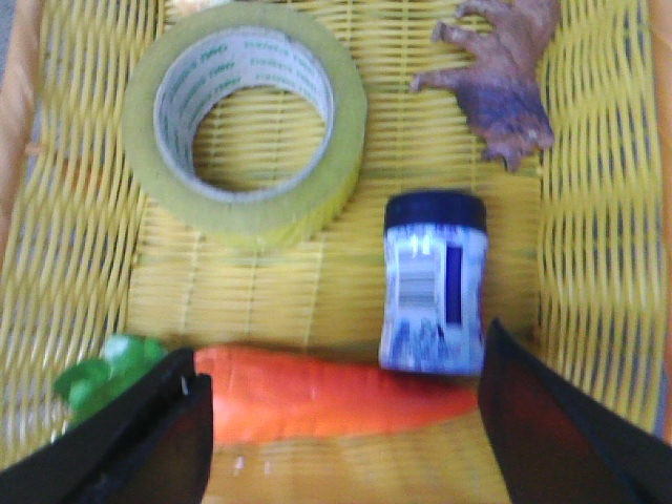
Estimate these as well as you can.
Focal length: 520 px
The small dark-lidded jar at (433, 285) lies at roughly 0.224m from the camera.
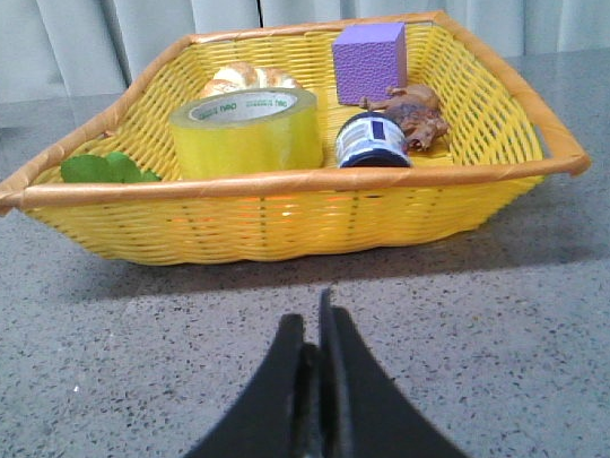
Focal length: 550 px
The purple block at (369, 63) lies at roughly 0.506m from the camera.
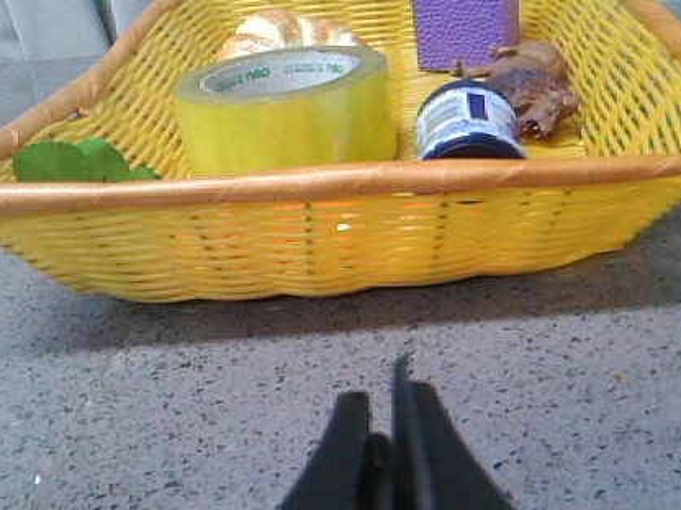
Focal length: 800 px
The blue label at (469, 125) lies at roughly 0.313m from the camera.
